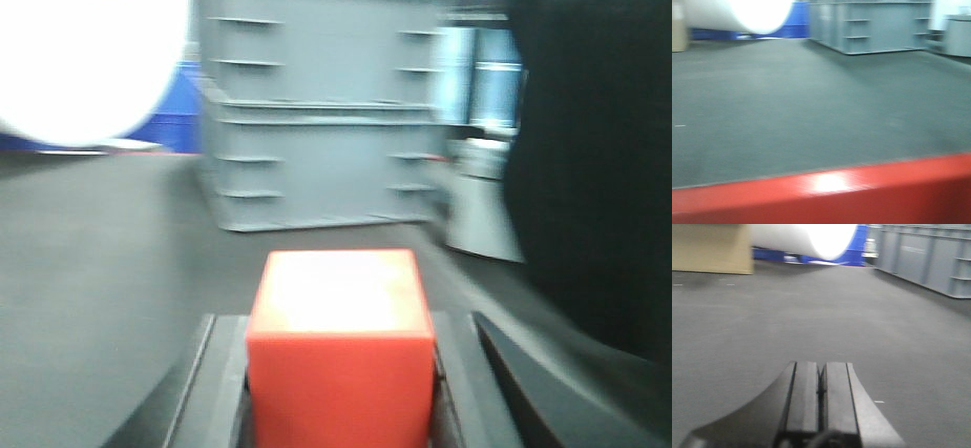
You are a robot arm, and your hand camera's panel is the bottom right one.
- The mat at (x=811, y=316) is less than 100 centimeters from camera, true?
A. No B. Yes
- B
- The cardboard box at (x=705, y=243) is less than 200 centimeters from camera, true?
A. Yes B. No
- A
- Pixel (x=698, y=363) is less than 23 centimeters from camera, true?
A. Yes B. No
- B
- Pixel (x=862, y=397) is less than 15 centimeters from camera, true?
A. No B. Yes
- B
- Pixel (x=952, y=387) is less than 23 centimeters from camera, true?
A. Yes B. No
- B
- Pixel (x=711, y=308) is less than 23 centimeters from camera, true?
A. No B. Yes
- A
